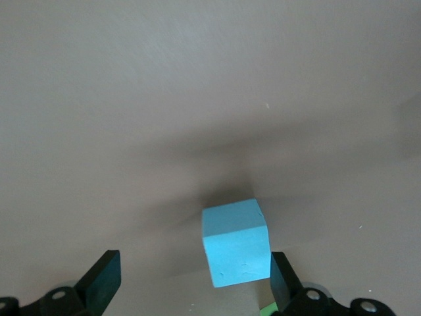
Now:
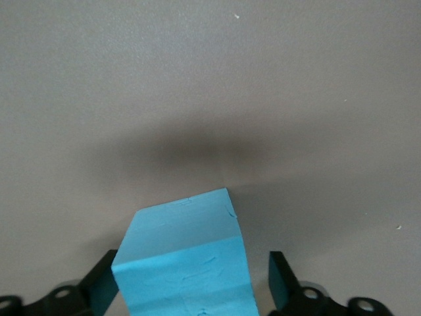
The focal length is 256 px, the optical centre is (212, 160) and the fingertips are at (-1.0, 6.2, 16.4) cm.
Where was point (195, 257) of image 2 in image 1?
[243, 235]
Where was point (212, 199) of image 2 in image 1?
[248, 205]
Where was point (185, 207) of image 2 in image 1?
[232, 208]
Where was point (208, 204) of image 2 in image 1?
[246, 208]
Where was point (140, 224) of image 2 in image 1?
[209, 217]
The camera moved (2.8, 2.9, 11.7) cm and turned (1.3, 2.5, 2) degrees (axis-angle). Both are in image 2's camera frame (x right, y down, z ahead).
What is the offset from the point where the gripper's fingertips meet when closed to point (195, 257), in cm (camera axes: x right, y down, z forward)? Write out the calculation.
Same point in image 1: (243, 235)
Lens distortion: small
Without the rotation = (243, 235) rotated by (-1.3, -2.5, -2) degrees = (235, 240)
Shift in x = 235 - 195 = 40 px
Pixels from centre = 235 - 212 = 23 px
Depth = (focal length * move right - pixels from centre * move ahead) / shift = (256 * 2.8 - 23 * 11.7) / 40 = (716.8 - 269.1) / 40 = 447.7 / 40 = 11.2 cm
Right of the camera = (x - centre x) * depth / focal length = (195 - 212) * 11.2 / 256 = -0.7 cm
Down from the camera = (y - centre y) * depth / focal length = (257 - 160) * 11.2 / 256 = 4.2 cm
From the fingertips = (right, down, depth) - fingertips = (-0.7, 4.2, 11.2) - (-1.0, 6.2, 16.4) = (0.3, -2.0, -5.2) cm
If I closed now, would that point be between the fingertips? no
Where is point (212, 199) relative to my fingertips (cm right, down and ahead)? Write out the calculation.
Same point in image 1: (248, 205)
Lens distortion: small
Without the rotation = (248, 205) rotated by (-1.3, -2.5, -2) degrees = (238, 210)
Shift in x = 238 - 212 = 26 px
Pixels from centre = 238 - 212 = 26 px
Depth = (focal length * move right - pixels from centre * move ahead) / shift = (256 * 2.8 - 26 * 11.7) / 26 = (716.8 - 304.2) / 26 = 412.6 / 26 = 15.9 cm
Right of the camera = (x - centre x) * depth / focal length = (212 - 212) * 15.9 / 256 = 0.0 cm
Down from the camera = (y - centre y) * depth / focal length = (199 - 160) * 15.9 / 256 = 2.4 cm
From the fingertips = (right, down, depth) - fingertips = (0.0, 2.4, 15.9) - (-1.0, 6.2, 16.4) = (1.0, -3.8, -0.5) cm
If I closed now, would that point be between the fingertips? no
